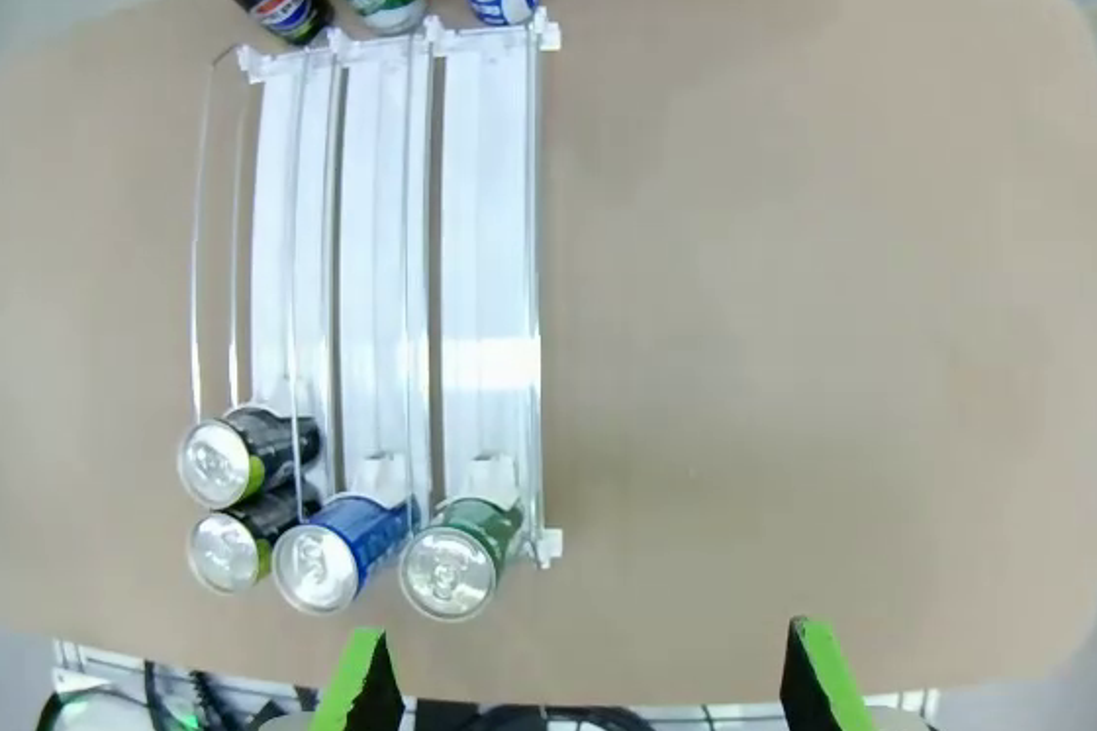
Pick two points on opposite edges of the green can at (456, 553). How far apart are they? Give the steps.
Actual span ~ 4.8 cm
Edges: (417, 535), (500, 574)
Span in the image = sqrt((500 - 417)**2 + (574 - 535)**2) = 92 px
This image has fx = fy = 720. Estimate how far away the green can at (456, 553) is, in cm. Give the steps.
Depth = focal length * actual span / span in the image = 720 * 4.8 / 92 = 37.6 cm
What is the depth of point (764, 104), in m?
0.468
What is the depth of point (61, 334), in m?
0.495
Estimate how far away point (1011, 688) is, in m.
1.433
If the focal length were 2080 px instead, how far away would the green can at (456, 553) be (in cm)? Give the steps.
Depth = focal length * actual span / span in the image = 2080 * 4.8 / 92 = 108.5 cm
